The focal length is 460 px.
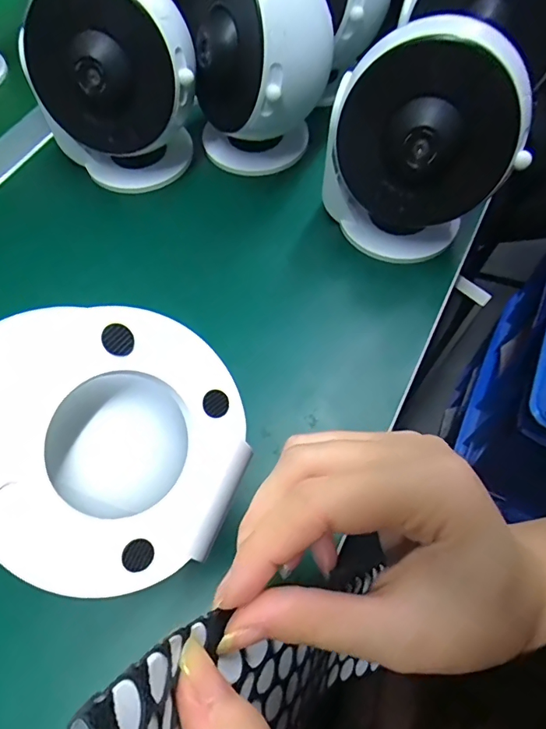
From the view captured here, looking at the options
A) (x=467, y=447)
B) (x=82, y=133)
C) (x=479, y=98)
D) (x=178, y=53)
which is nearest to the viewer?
(x=479, y=98)

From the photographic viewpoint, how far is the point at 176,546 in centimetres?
14.9

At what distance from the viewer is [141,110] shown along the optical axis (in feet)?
1.019

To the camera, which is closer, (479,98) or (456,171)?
(479,98)

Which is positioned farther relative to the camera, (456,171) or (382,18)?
(382,18)

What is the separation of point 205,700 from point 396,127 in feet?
0.888

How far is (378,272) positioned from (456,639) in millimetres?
257

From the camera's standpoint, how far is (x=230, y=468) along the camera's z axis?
0.538ft

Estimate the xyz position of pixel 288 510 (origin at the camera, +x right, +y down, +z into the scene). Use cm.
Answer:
(0.4, 4.0, 12.6)

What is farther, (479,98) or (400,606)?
(479,98)

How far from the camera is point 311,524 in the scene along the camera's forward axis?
123 millimetres

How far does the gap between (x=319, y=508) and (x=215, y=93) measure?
308mm

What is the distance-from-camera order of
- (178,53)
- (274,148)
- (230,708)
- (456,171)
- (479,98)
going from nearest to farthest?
(230,708)
(479,98)
(456,171)
(178,53)
(274,148)

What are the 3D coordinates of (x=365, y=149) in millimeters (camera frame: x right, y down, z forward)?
(54, -125, 269)

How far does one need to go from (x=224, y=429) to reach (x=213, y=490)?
2.1 centimetres

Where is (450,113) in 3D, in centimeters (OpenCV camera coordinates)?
(9.5, -13.3, 24.7)

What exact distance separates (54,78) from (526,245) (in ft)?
2.760

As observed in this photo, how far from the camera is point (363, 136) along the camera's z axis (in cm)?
26.5

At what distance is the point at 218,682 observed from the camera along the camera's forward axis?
4.47 inches

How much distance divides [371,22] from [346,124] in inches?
5.59

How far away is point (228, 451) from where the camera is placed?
0.163 metres

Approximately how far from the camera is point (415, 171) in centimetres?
26.0

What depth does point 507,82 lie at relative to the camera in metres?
0.233
